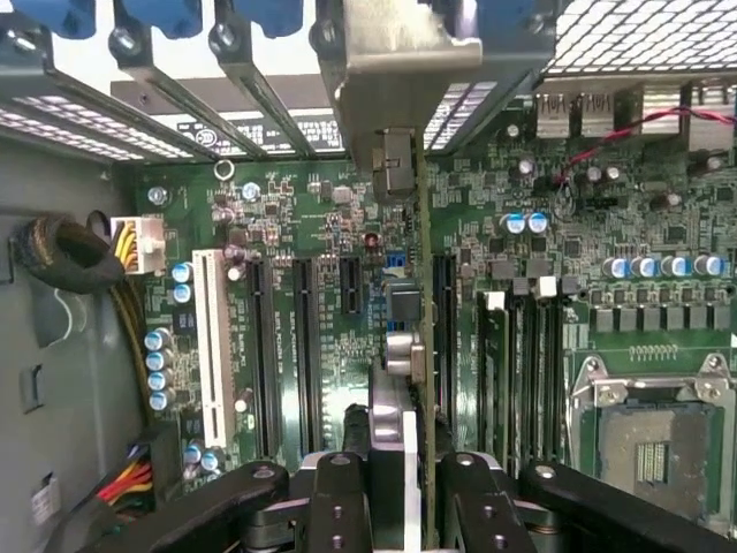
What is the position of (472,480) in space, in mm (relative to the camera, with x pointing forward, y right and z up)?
(95, 22, -42)

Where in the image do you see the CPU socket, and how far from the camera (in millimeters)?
(656, 444), 207 millimeters

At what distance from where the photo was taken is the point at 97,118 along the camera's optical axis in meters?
0.126

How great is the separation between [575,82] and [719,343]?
13.6 cm

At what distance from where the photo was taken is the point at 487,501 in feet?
0.280

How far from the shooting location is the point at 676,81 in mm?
164

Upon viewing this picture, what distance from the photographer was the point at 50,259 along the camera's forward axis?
140mm

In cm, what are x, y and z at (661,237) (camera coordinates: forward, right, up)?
(19.9, 13.0, 1.9)

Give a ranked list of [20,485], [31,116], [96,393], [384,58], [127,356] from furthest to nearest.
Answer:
[127,356], [96,393], [20,485], [31,116], [384,58]

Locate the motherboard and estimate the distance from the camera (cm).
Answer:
[299,197], 19.9 cm

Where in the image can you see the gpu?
(420, 287)

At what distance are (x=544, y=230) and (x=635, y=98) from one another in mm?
60

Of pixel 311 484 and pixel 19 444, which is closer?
pixel 311 484

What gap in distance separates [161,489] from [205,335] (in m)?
0.068

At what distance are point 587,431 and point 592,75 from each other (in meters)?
0.152

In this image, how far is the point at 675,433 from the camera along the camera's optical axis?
0.205m

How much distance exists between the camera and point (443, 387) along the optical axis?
0.203m

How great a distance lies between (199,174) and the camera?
199mm

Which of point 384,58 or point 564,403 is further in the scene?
point 564,403

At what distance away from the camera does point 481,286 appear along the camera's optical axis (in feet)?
0.663
